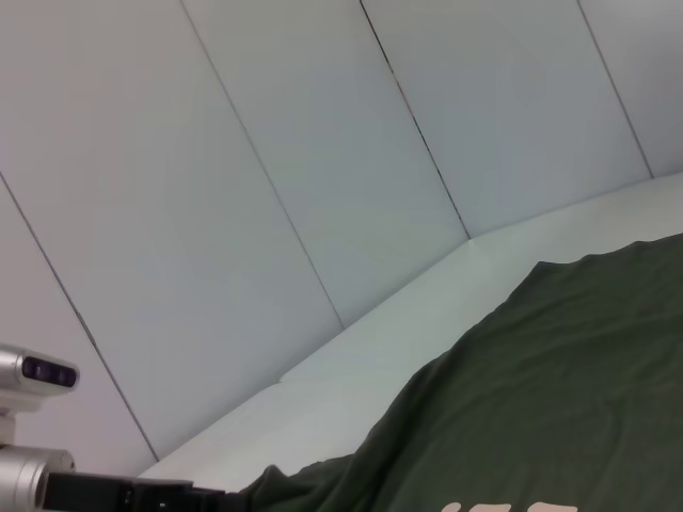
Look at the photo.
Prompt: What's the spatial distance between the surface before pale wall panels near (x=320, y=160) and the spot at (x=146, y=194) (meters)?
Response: Approximately 0.338m.

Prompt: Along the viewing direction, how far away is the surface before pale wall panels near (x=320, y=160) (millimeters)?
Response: Approximately 1185mm.

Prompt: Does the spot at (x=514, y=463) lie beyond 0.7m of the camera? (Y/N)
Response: N.

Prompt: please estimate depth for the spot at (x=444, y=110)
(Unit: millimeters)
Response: Approximately 1273mm.

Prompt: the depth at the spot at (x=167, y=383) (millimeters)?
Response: Approximately 923mm.

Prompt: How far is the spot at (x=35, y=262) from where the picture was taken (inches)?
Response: Approximately 33.9in.

